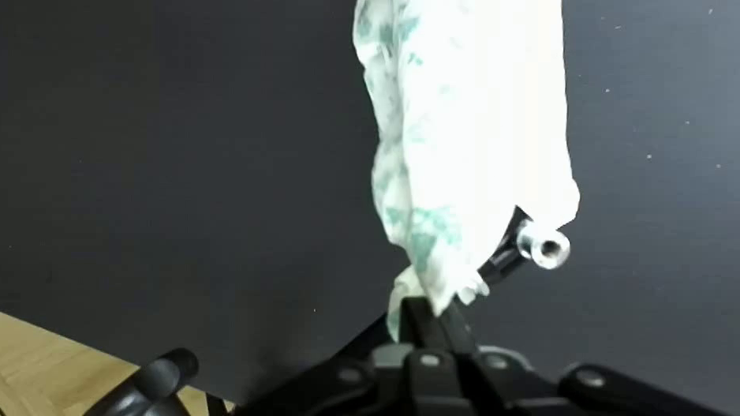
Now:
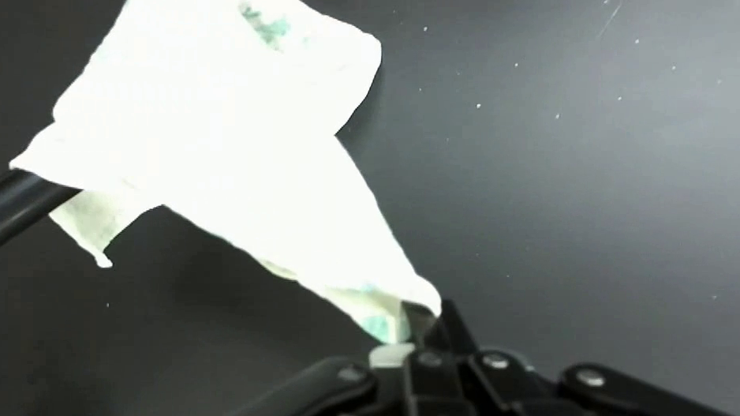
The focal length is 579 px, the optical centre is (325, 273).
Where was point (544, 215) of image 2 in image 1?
[698, 241]
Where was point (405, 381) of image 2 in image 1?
on the gripper
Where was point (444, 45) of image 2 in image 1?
[625, 102]
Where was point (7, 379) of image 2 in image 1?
[230, 363]
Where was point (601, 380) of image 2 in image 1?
on the gripper
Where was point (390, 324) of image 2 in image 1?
moved
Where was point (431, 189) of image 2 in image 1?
[601, 221]
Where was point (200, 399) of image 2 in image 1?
hidden
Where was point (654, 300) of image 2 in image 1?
out of view
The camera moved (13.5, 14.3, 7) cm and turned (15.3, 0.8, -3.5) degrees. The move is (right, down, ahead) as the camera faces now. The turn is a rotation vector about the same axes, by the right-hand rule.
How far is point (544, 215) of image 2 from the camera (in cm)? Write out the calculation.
Same point in image 1: (698, 241)
Lens distortion: small
Without the rotation = (698, 241) rotated by (-15.3, -0.8, 3.5) degrees = (693, 420)
Parallax in y = 420 - 215 = 205 px
Pixels from centre = 420 - 273 = 147 px
Depth = (focal length · move down - pixels from centre · move ahead) / parallax = (579 · 14.3 - 147 · 7) / 205 = (8279.7 - 1029) / 205 = 7250.7 / 205 = 35.4 cm
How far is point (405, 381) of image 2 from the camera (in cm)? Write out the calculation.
Same point in image 1: it moves with the camera, so can't triangulate
Estimated depth ≈ 11.9 cm
